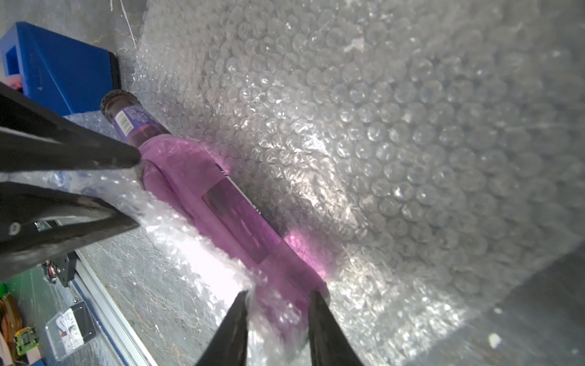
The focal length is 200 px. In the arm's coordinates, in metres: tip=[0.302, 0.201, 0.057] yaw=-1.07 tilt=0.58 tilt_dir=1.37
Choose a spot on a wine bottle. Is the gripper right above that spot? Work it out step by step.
Wine bottle: at (221, 202)
Where the gripper would land: (315, 256)
Offset right in the image ≈ -0.054 m
Offset up in the image ≈ 0.034 m
Image right, in the arm's axes = (cos(yaw), sin(yaw)) = (cos(-1.07), sin(-1.07)) = (0.480, -0.877)
Image up, in the arm's axes = (-sin(yaw), cos(yaw)) = (0.877, 0.480)
Move = offset right * image right + offset up * image up = -0.054 * (0.480, -0.877) + 0.034 * (0.877, 0.480) = (0.004, 0.064) m
New position = tip + move = (0.302, 0.201) + (0.004, 0.064) = (0.306, 0.265) m
Distance to move = sqrt(0.004^2 + 0.064^2) = 0.064 m
Lined up (within 0.02 m)? 0.064 >= 0.02, so no
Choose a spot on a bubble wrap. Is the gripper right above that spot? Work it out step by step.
Bubble wrap: at (379, 127)
Where the gripper would land: (315, 256)
Offset right in the image ≈ 0.036 m
Offset up in the image ≈ 0.077 m
Image right, in the arm's axes = (cos(yaw), sin(yaw)) = (cos(-1.07), sin(-1.07)) = (0.480, -0.877)
Image up, in the arm's axes = (-sin(yaw), cos(yaw)) = (0.877, 0.480)
Move = offset right * image right + offset up * image up = 0.036 * (0.480, -0.877) + 0.077 * (0.877, 0.480) = (0.085, 0.005) m
New position = tip + move = (0.302, 0.201) + (0.085, 0.005) = (0.387, 0.206) m
Distance to move = sqrt(0.085^2 + 0.005^2) = 0.085 m
Lined up (within 0.02 m)? 0.085 >= 0.02, so no
